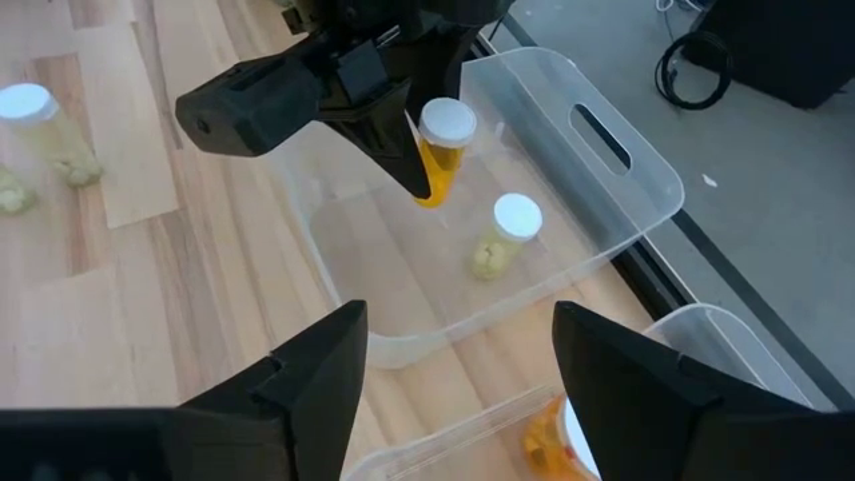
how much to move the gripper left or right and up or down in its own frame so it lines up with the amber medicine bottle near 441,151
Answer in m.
left 0.003 and up 0.023
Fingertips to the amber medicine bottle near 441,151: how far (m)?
0.120
